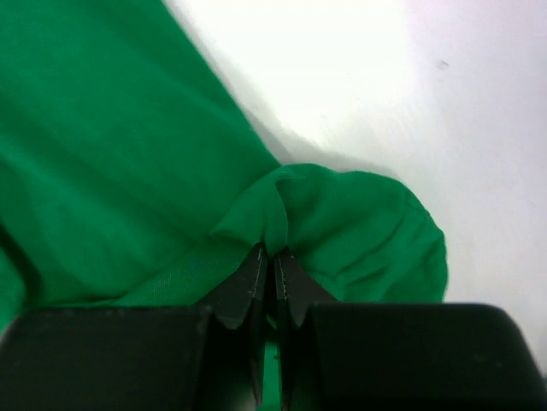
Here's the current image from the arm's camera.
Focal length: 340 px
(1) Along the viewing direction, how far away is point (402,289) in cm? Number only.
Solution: 18.1
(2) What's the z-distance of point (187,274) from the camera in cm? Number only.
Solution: 15.7
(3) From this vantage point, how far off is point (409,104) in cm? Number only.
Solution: 15.5
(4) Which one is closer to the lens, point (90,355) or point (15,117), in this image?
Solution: point (90,355)
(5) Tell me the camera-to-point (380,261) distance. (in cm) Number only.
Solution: 17.2
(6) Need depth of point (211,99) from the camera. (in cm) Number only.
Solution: 14.0
